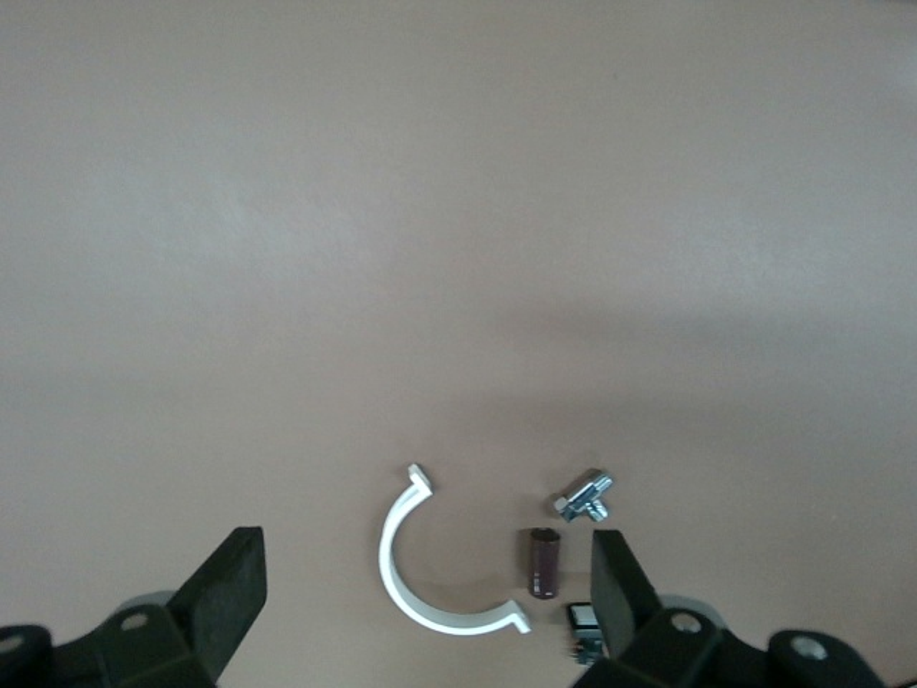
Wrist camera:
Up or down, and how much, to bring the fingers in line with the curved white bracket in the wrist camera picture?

down by 238 millimeters

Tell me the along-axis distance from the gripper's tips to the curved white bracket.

~360 millimeters

